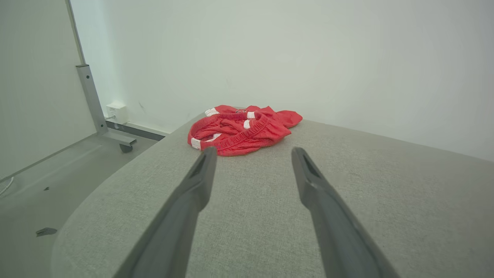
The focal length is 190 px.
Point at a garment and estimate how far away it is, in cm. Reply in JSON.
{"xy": [241, 130], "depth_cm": 36.8}
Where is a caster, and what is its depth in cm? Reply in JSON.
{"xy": [126, 148], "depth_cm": 87.7}
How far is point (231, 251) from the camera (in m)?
0.21
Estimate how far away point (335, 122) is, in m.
0.69
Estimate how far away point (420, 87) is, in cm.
57.2
